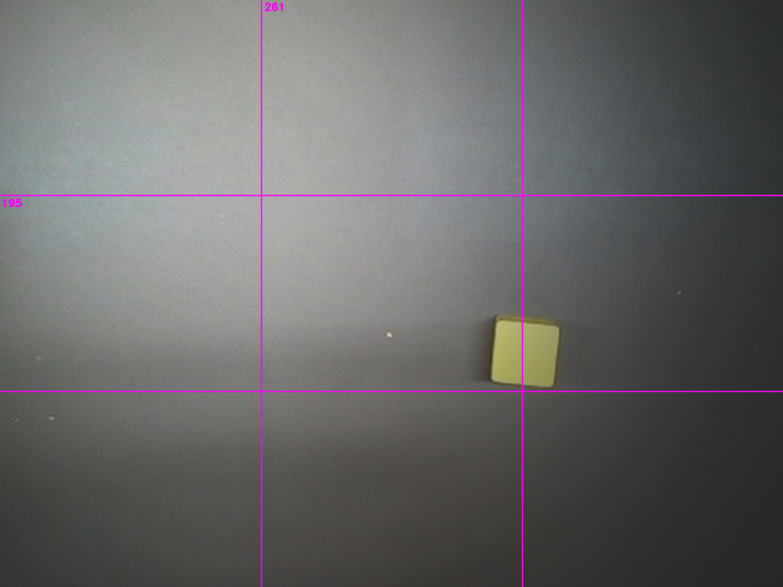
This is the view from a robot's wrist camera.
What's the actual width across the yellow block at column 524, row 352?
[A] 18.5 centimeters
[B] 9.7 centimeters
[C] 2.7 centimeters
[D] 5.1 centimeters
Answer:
[D]
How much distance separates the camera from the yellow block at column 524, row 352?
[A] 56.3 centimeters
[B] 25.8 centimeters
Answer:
[A]
